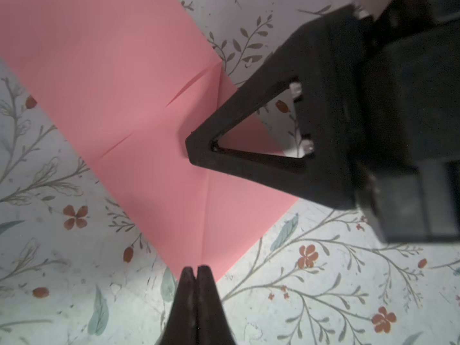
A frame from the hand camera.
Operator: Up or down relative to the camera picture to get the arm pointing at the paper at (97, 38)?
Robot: up
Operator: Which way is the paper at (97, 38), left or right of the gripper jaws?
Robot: left
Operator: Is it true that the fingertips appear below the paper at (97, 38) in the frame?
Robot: yes
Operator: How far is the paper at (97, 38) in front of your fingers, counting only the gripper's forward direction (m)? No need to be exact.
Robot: ~0.08 metres
